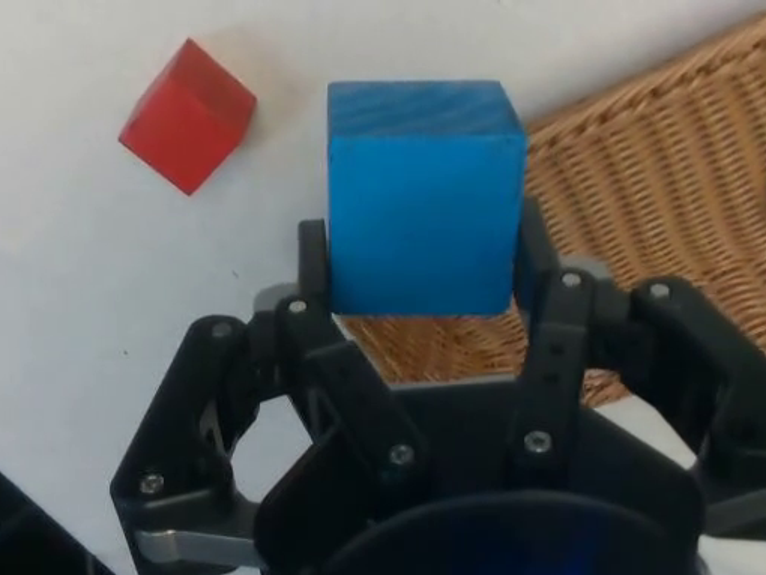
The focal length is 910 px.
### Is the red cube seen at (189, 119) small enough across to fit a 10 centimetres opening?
Yes.

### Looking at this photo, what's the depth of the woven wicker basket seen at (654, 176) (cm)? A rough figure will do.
It's roughly 51 centimetres from the lens.

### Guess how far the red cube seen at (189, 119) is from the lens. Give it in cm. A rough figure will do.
That's 47 centimetres.

